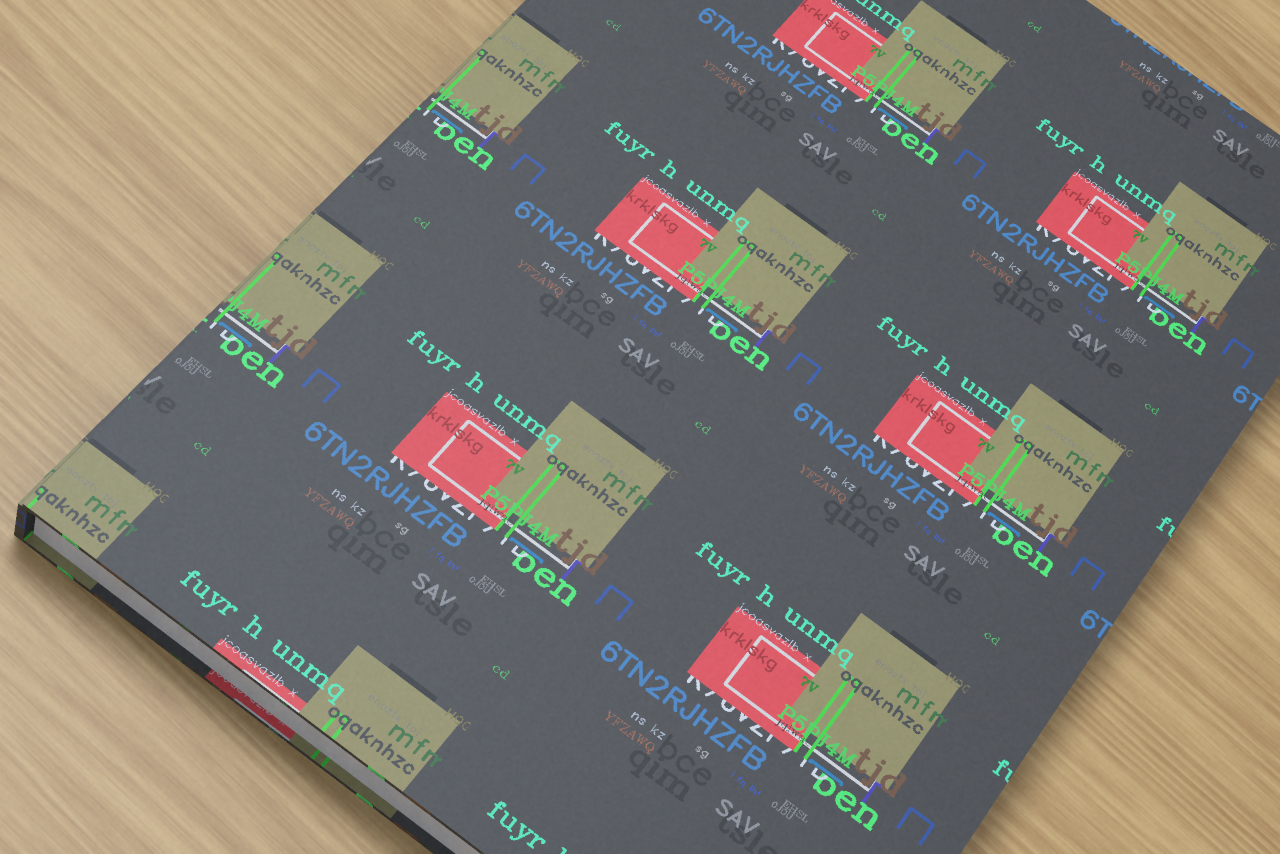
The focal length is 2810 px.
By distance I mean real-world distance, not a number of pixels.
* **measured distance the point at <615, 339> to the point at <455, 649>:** 7.2cm
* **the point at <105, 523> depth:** 47.3cm
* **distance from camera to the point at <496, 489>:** 49.5cm
